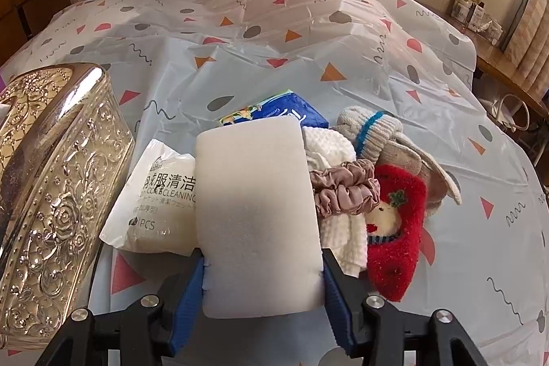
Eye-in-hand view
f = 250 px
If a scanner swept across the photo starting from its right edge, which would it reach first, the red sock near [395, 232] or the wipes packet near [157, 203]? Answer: the red sock
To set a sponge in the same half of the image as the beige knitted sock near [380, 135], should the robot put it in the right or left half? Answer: right
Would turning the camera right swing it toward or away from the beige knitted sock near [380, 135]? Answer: toward
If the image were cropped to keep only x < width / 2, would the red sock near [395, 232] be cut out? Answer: yes
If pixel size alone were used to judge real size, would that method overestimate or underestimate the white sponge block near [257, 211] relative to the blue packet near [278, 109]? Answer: overestimate
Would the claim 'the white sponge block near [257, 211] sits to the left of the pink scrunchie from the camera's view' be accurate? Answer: yes
